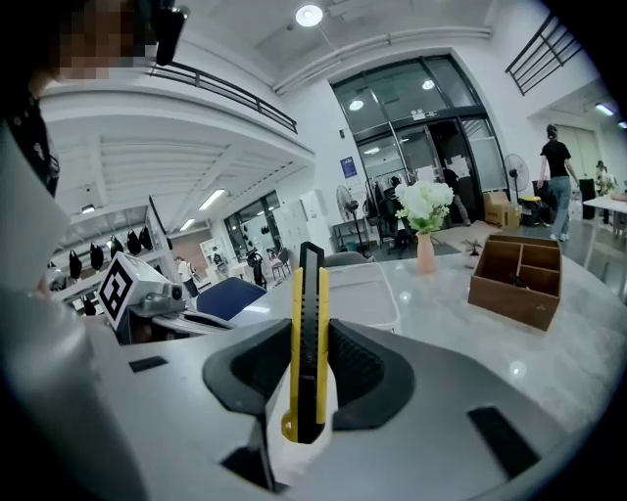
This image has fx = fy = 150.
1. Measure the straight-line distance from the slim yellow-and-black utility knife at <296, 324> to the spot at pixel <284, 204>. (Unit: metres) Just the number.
3.75
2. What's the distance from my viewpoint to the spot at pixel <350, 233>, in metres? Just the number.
3.42
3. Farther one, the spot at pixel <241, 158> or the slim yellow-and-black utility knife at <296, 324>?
spot at pixel <241, 158>
